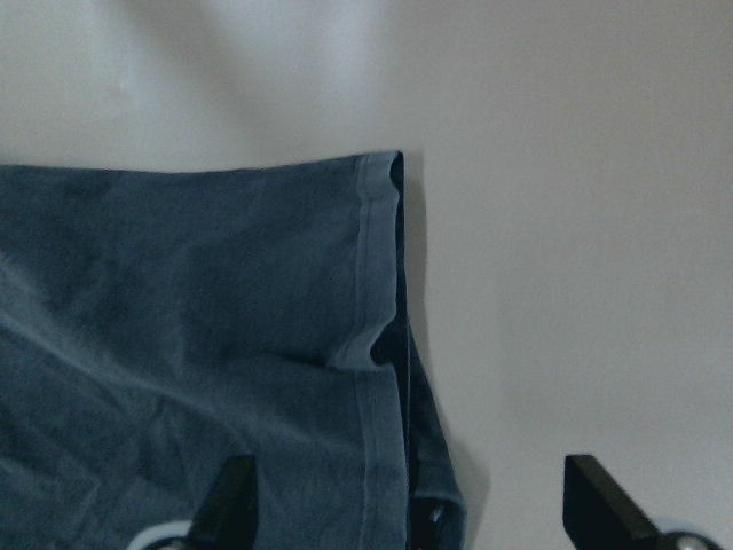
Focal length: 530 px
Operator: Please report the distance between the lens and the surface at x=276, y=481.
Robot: The surface at x=276, y=481 lies at roughly 27.2 cm from the camera.
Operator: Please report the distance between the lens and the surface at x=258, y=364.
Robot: The surface at x=258, y=364 lies at roughly 29.2 cm from the camera.
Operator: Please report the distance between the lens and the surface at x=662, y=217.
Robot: The surface at x=662, y=217 lies at roughly 25.6 cm from the camera.
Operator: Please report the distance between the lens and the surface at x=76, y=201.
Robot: The surface at x=76, y=201 lies at roughly 34.4 cm from the camera.
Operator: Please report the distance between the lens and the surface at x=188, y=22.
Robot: The surface at x=188, y=22 lies at roughly 32.2 cm from the camera.
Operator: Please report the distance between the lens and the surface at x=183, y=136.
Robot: The surface at x=183, y=136 lies at roughly 32.6 cm from the camera.
